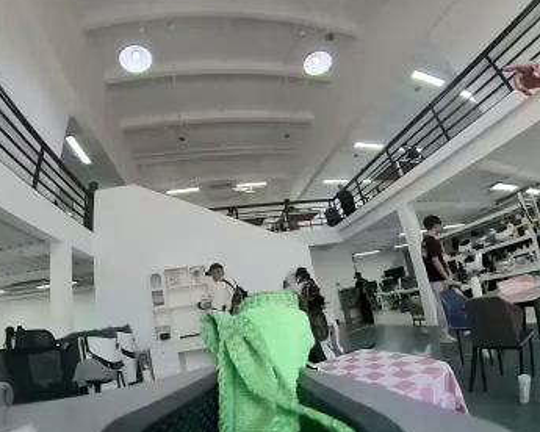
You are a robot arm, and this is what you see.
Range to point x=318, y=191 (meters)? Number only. 9.95
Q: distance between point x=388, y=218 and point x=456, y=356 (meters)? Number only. 3.48
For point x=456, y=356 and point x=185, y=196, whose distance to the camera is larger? point x=185, y=196
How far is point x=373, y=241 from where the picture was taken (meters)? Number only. 7.35
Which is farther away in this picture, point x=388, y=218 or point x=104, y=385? point x=388, y=218
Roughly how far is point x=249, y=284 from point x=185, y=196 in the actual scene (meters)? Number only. 6.03
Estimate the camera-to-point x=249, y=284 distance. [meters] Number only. 3.95
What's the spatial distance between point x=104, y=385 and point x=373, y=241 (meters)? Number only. 7.67
